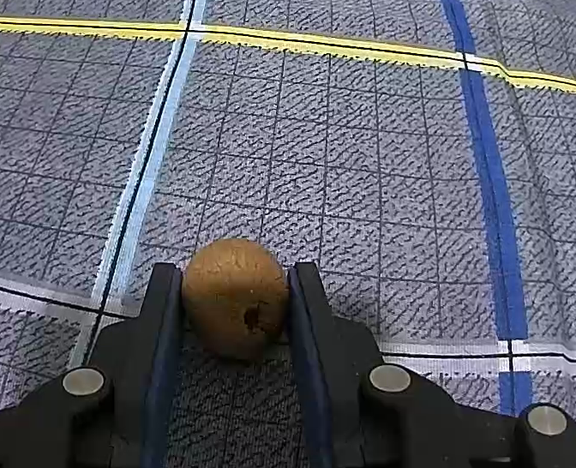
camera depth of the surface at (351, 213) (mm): 146
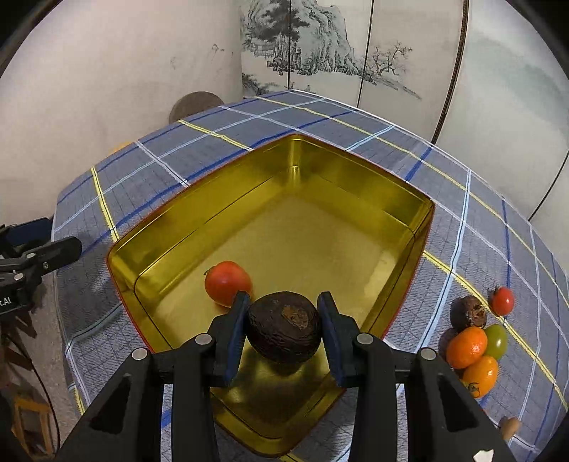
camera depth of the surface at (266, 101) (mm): 461
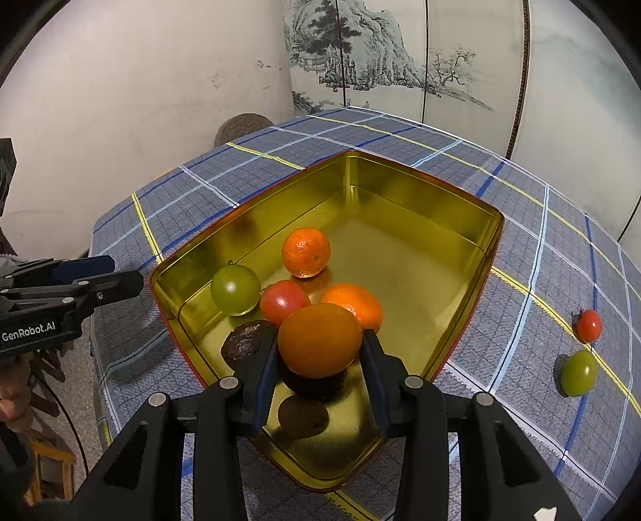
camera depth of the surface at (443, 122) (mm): 778
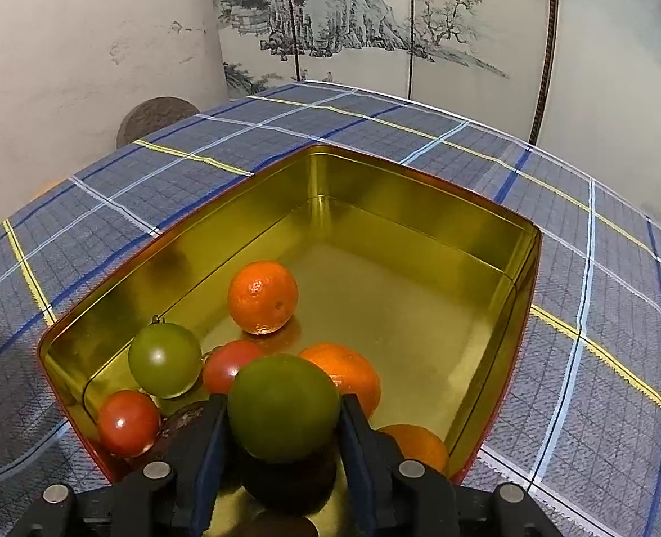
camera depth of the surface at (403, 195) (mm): 240
